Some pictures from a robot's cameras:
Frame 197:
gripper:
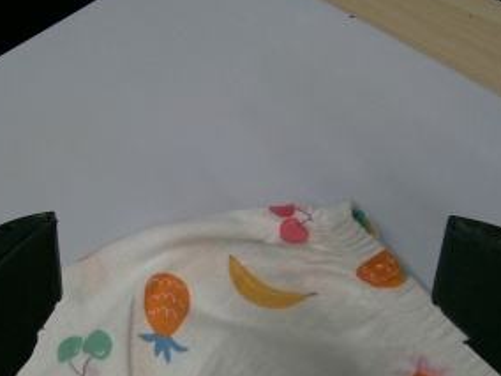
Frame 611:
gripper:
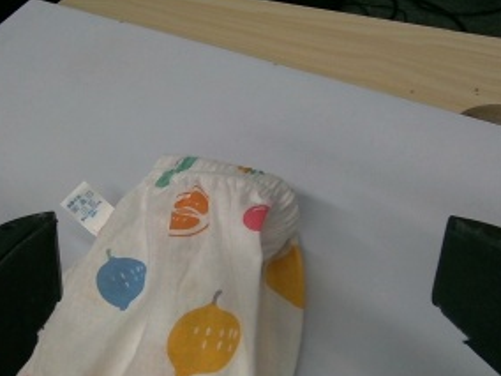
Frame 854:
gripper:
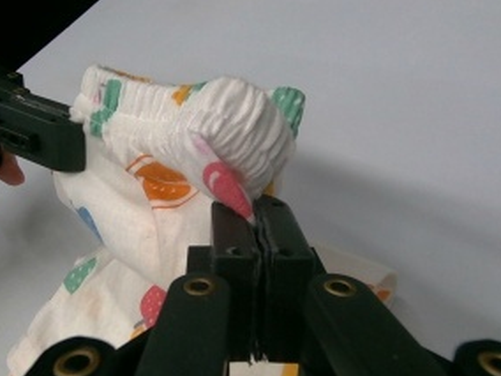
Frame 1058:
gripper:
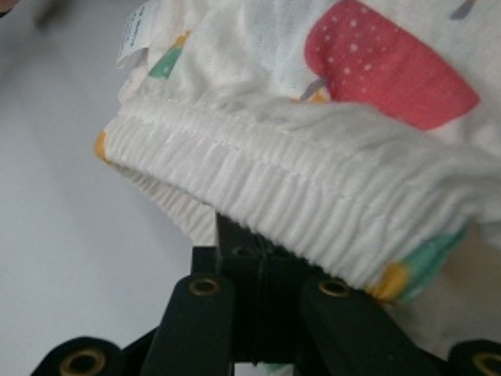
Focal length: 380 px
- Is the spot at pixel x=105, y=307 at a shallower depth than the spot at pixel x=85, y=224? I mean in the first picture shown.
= yep
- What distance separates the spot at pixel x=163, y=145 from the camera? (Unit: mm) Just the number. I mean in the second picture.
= 278
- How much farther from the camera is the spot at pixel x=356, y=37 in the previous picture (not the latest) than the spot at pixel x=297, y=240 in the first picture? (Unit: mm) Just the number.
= 88
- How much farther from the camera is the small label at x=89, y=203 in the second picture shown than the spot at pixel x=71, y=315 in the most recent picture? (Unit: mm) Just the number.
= 92
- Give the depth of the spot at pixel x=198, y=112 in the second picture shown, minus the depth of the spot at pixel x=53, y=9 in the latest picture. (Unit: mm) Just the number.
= 86
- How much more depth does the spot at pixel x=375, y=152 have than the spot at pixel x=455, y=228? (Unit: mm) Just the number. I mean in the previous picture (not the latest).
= 39
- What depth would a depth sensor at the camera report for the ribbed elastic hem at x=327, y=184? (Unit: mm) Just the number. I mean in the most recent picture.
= 75
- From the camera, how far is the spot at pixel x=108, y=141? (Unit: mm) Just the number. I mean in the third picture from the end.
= 292
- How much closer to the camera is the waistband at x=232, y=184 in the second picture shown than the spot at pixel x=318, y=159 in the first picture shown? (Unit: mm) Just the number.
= 46
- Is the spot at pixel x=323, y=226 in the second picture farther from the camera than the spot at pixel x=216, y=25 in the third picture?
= nope
